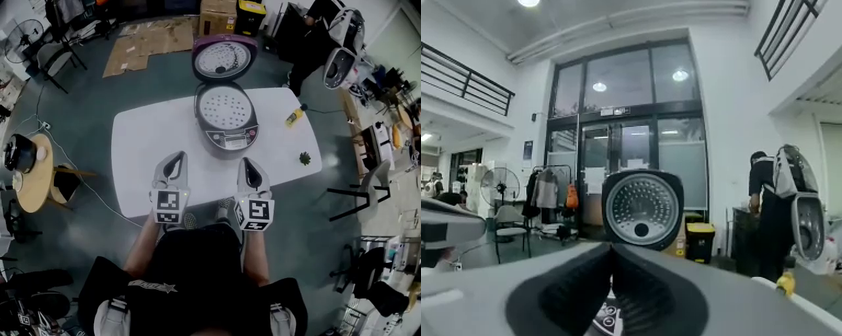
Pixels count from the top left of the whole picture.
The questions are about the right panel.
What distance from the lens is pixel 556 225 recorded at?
10.109 feet

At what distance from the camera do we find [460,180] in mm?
4239

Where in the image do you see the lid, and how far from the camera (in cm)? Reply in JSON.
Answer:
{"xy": [642, 207], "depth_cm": 52.2}

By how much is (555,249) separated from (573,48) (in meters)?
4.512

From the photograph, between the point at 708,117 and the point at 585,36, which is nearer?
the point at 708,117

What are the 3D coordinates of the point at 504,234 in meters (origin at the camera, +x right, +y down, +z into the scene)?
(-1.738, 0.947, 1.811)

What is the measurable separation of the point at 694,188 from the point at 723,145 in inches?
35.40

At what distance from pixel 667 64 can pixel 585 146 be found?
254.0cm

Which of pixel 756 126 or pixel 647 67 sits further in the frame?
pixel 647 67

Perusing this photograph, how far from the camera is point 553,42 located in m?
3.259

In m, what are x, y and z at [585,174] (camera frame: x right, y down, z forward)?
(-0.945, 0.141, 3.355)

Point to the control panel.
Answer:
(607, 315)

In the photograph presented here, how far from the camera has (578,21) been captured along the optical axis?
9.998ft

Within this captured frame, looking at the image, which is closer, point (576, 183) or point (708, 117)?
point (708, 117)

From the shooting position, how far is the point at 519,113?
3.566m

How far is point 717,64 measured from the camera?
2.701 metres

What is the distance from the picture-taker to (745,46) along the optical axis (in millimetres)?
2591

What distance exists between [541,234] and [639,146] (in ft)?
8.792

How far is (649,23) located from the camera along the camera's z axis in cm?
305.4
